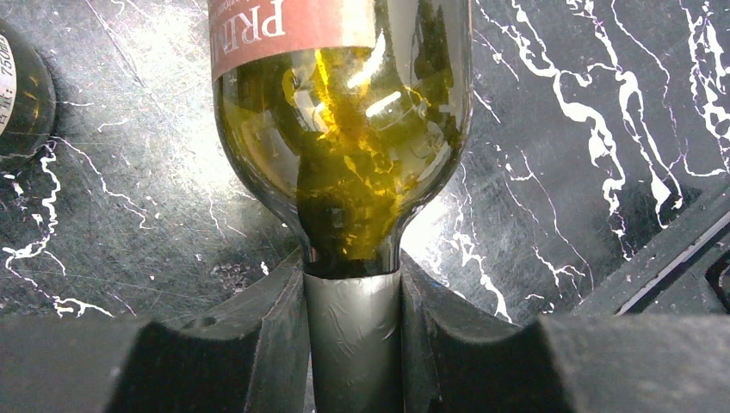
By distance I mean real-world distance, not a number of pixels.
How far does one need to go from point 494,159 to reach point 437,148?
5.64 inches

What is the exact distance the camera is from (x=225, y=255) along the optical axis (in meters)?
0.185

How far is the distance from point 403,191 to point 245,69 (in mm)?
47

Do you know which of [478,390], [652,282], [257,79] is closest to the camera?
[478,390]

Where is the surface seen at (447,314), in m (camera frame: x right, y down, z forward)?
(0.019, 0.023, 0.081)

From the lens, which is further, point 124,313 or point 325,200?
point 124,313

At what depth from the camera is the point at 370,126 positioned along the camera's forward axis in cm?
8.4

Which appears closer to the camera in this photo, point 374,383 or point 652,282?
point 374,383

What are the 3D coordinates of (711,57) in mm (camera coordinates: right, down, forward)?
(257, -111, 268)

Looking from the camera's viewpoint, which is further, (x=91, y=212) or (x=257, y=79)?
(x=91, y=212)

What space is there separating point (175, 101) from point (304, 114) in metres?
0.127

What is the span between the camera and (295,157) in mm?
86

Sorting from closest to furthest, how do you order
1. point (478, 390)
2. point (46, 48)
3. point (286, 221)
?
point (478, 390) < point (286, 221) < point (46, 48)

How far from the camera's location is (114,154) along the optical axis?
6.76 inches

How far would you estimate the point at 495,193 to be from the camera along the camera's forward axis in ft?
0.734

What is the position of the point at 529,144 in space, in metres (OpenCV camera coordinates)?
(0.106, -0.041, 0.230)

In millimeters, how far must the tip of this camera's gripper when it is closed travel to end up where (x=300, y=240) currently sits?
47

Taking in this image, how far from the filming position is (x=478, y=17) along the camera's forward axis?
0.219m

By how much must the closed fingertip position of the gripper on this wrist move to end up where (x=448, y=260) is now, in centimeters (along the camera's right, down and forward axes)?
(5.4, 1.1, 6.7)

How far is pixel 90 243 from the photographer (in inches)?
6.68

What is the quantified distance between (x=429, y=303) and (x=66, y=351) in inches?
2.76

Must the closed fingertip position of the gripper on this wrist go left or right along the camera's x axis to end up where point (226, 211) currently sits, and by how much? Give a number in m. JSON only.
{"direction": "left", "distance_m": 0.063}

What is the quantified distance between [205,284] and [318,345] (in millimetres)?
101

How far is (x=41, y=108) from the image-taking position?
15.0 centimetres

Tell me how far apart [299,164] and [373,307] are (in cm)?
4.3

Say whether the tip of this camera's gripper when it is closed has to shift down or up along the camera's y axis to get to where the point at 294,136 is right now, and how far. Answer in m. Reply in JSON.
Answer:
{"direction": "up", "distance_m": 0.034}

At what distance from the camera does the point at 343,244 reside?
0.322ft
